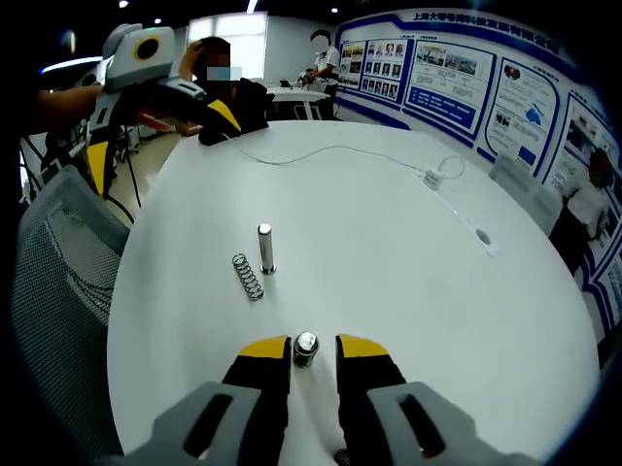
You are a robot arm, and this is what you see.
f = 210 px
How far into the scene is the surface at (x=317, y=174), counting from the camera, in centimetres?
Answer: 37
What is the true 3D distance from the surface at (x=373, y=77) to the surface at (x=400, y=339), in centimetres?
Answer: 372
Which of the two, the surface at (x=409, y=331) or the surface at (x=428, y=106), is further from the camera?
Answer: surface at (x=428, y=106)
